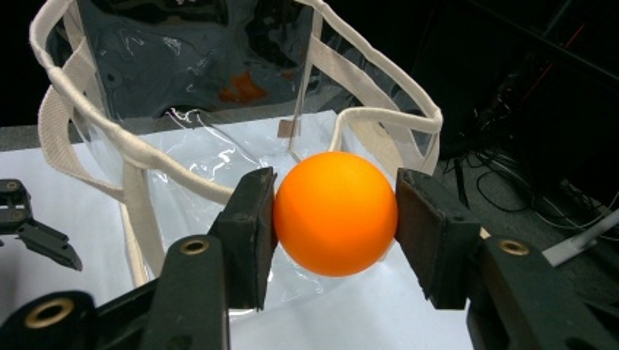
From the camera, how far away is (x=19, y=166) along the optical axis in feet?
1.131

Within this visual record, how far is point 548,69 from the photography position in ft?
5.046

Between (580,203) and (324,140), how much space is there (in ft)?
5.557

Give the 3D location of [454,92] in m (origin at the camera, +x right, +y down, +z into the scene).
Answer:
(0.649, -0.365, 1.408)

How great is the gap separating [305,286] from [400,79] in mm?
216

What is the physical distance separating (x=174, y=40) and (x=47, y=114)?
6.65 inches

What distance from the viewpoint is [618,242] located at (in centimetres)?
139.3

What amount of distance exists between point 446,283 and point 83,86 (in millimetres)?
271

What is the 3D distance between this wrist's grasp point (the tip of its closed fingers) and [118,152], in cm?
8.9

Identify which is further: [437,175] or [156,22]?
[437,175]

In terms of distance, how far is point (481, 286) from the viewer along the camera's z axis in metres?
0.067

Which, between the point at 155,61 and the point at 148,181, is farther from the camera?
the point at 155,61

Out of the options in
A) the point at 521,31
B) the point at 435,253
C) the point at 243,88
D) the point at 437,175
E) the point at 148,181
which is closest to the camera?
the point at 435,253

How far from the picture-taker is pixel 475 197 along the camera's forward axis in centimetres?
147.6

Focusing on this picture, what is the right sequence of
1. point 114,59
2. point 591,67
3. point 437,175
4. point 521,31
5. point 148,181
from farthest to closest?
point 437,175, point 521,31, point 591,67, point 114,59, point 148,181

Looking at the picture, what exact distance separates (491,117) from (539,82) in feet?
0.866

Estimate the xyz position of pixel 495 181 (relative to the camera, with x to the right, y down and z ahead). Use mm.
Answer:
(939, 36, 1589)

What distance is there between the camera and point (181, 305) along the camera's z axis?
0.051 meters

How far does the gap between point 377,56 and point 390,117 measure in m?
0.073

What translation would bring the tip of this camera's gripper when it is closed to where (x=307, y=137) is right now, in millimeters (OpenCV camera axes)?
(-11, -60, 351)

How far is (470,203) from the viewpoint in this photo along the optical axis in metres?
1.437

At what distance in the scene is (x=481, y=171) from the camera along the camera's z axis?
5.326ft

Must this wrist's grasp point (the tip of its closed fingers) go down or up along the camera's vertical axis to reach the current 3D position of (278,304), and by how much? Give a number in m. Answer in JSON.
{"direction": "down", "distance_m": 0.118}

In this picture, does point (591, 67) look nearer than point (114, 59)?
No

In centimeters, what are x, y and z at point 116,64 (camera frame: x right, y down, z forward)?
(-18.3, -10.4, 29.9)

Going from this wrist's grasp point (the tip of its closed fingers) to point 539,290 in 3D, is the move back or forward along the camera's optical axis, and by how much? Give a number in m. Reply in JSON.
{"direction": "back", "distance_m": 0.059}

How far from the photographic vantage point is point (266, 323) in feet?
0.950
